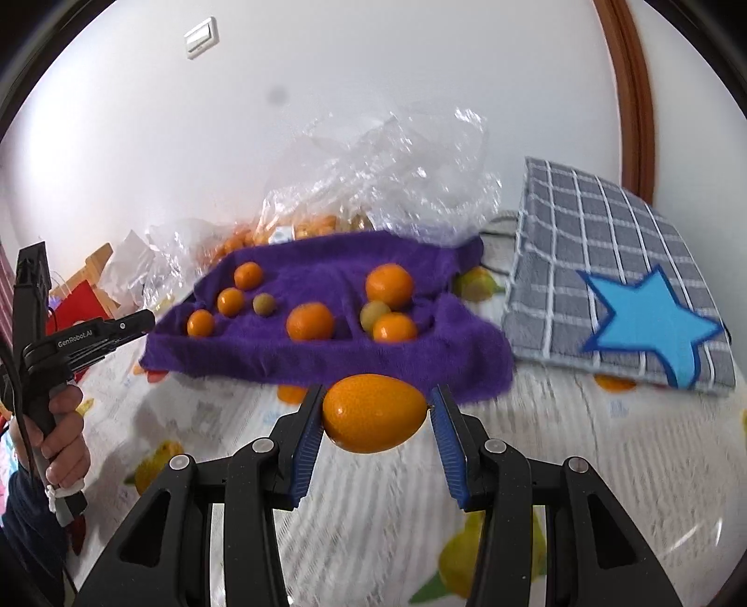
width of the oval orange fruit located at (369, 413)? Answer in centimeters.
I'd put it at 3.9 centimeters.
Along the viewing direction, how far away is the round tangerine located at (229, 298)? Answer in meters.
Somewhere near 0.302 meters.
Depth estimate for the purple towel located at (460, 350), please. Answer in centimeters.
Estimated at 17.0 centimeters.
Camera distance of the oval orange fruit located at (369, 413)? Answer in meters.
Close to 0.096 meters.
